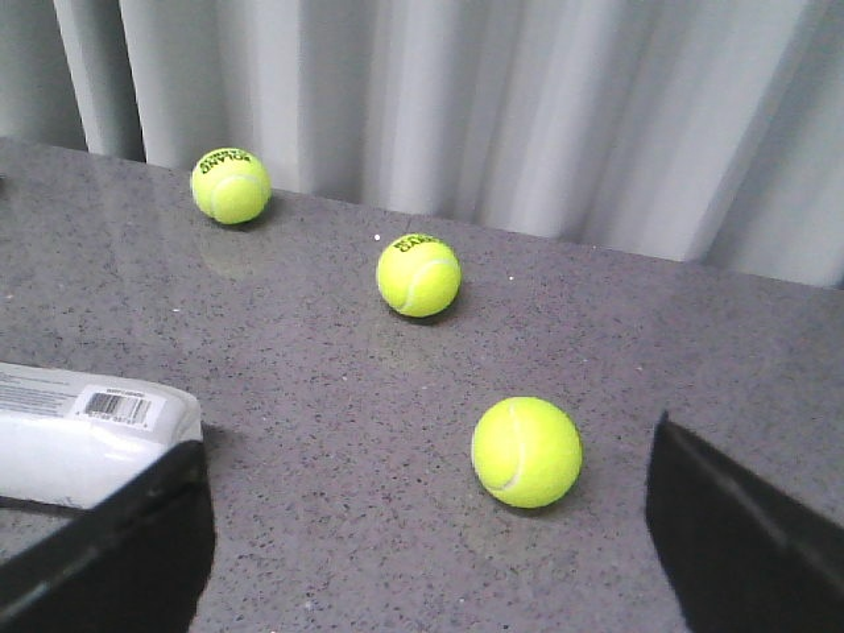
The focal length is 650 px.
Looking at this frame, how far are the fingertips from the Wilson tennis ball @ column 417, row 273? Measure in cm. 39.0 cm, roughly.
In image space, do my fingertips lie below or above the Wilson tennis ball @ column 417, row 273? The fingertips appear below the Wilson tennis ball @ column 417, row 273 in the photo.
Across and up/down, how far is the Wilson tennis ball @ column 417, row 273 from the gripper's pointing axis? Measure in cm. Move the gripper 0.6 cm left and 8.5 cm down.
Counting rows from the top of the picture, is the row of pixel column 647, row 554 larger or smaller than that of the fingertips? The row number is larger for pixel column 647, row 554.
